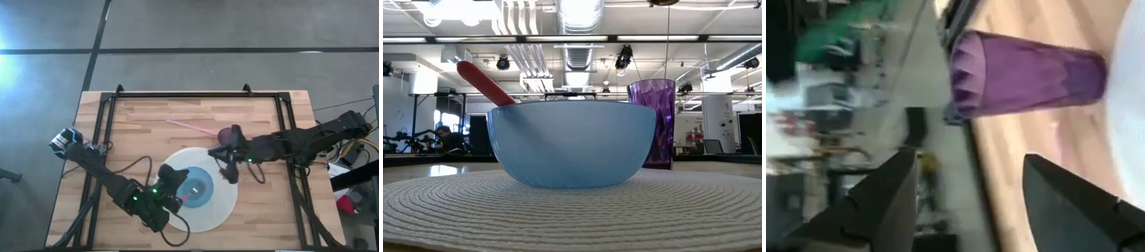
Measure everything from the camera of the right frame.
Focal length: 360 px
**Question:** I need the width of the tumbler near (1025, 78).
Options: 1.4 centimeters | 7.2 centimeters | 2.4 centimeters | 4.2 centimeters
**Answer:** 7.2 centimeters

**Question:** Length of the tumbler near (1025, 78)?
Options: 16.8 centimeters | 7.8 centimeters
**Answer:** 16.8 centimeters

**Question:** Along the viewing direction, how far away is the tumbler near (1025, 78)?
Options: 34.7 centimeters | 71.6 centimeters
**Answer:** 34.7 centimeters

